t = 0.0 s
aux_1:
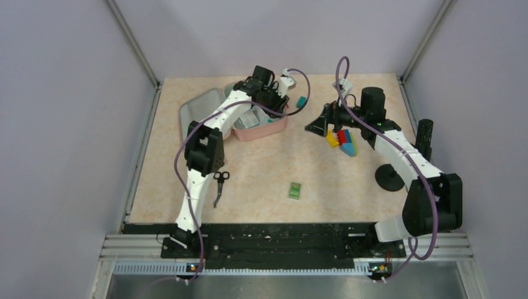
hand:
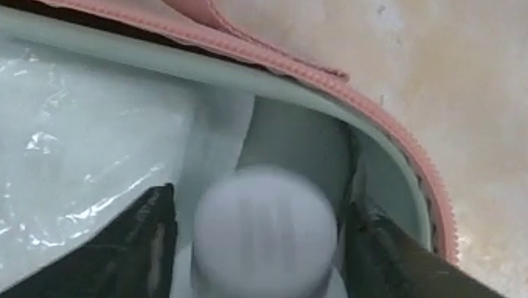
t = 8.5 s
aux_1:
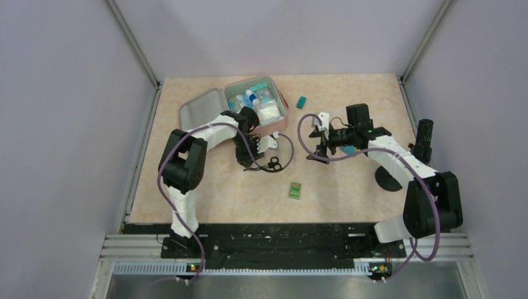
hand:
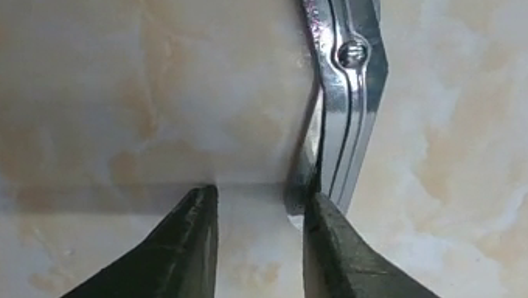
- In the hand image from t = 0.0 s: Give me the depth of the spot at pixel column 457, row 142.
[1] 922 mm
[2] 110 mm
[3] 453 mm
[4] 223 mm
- 4
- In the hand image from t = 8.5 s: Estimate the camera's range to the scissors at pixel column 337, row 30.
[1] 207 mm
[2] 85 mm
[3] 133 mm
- 3
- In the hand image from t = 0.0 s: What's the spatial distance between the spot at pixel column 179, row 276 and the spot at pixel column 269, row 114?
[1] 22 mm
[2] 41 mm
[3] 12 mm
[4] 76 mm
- 4
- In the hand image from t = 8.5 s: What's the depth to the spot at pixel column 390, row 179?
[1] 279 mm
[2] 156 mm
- 2
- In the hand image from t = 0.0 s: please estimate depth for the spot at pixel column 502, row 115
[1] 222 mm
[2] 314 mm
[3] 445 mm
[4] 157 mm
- 1
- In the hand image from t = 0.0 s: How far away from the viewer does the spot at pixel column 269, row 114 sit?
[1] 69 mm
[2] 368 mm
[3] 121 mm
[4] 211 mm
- 4
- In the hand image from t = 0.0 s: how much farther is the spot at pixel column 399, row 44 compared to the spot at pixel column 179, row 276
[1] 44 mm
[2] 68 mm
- 2
